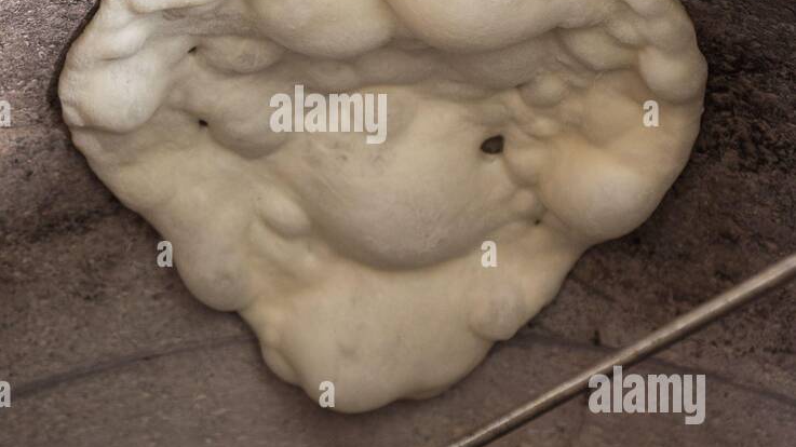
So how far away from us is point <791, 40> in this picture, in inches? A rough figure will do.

Maybe 36 in.

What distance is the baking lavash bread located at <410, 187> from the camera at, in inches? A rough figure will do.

38 in or so.

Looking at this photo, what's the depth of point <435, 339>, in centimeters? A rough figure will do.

Looks like 101 cm.

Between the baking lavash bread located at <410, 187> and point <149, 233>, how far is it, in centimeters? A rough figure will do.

Roughly 11 cm.

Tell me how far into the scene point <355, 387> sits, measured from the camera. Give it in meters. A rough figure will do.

It's about 1.00 m away.

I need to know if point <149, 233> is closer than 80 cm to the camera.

no

